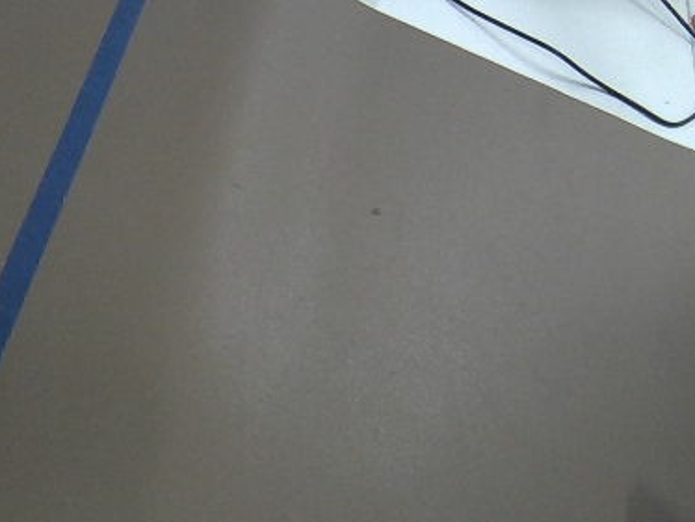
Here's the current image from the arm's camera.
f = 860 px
What's the depth of pixel (487, 489) in this frame?
Approximately 313 mm.

Please tell me the depth of pixel (80, 136) as seen from the camera.
Approximately 313 mm.

Which object has the greater depth, pixel (623, 106) or pixel (493, 365)?
Pixel (623, 106).

Which has the larger depth value, pixel (288, 19) or pixel (138, 431)?
Pixel (288, 19).

What's the range from the camera to pixel (52, 205)?
Approximately 294 mm.

Find the real distance, not the image one, between pixel (493, 365) and pixel (623, 106).
Approximately 378 mm.

dist pixel (288, 19) to pixel (487, 489)?
Approximately 220 mm.

